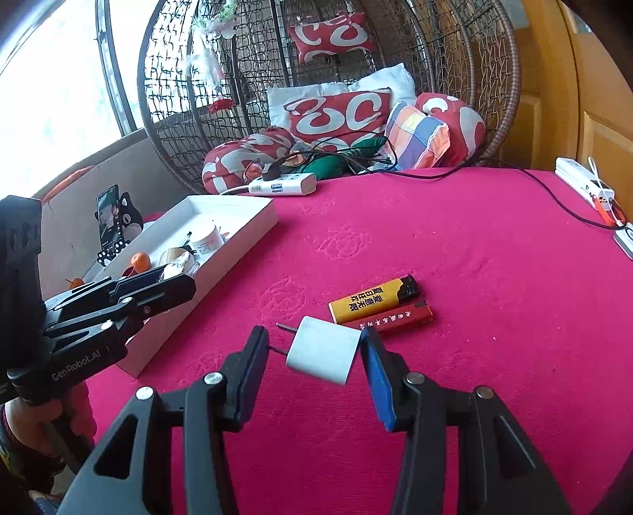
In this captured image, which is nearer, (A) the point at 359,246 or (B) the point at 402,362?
(B) the point at 402,362

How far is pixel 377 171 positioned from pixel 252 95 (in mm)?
726

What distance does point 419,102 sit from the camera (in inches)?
17.08

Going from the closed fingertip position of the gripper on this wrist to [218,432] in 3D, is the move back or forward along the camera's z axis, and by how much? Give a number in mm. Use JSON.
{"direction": "back", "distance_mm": 73}

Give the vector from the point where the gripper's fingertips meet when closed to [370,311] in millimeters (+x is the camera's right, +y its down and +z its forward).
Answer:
(45, 0, 66)

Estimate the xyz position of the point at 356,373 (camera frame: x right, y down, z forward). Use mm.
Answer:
(31, 78, 166)

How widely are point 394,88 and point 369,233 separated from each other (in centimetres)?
71.7

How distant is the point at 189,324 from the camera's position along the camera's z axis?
24.5 centimetres

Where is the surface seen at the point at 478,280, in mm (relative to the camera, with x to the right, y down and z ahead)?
(156, 12, 193)

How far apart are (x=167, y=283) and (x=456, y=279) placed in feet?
0.777

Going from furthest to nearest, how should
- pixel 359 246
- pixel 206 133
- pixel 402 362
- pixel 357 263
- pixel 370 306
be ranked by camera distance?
pixel 206 133, pixel 359 246, pixel 357 263, pixel 370 306, pixel 402 362

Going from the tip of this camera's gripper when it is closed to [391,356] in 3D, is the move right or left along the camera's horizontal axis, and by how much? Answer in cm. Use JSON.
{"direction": "right", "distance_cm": 3.1}

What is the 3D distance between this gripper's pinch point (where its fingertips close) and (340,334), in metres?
0.028

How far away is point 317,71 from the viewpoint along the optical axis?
2.573ft

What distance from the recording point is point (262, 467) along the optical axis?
123mm

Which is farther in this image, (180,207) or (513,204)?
(180,207)

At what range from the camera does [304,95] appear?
778mm

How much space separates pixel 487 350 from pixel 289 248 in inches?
9.63

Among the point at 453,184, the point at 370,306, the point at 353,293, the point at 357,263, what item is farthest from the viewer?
the point at 453,184

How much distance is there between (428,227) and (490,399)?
0.241 m

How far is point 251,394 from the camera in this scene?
0.081 m

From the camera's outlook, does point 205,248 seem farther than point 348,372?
Yes

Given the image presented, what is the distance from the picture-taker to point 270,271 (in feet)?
0.919

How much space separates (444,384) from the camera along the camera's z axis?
13.8 centimetres

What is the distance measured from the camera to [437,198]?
31.1 centimetres

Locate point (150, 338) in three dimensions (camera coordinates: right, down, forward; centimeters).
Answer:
(-17.6, 7.6, 21.1)

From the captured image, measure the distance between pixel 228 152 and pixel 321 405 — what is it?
22.87 inches
